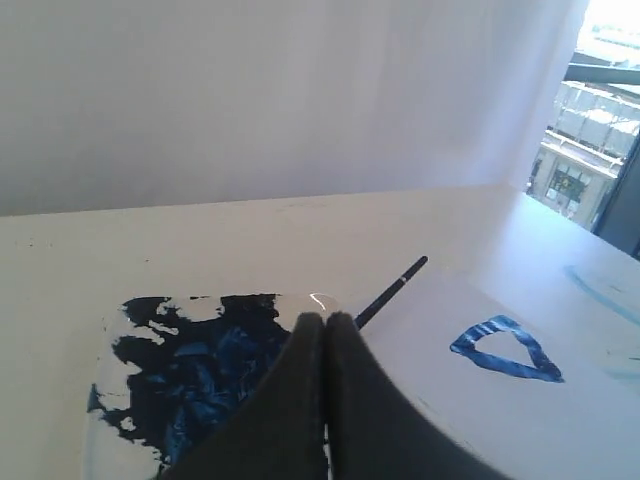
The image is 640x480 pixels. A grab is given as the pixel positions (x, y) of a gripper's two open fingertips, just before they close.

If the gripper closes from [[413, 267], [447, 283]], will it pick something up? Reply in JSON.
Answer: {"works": false, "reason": "off_balance"}

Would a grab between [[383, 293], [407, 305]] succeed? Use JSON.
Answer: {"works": true}

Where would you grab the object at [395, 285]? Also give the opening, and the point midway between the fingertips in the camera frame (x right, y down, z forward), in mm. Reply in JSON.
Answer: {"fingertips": [[371, 291], [417, 310]], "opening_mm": 57, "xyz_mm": [86, 96, 566]}

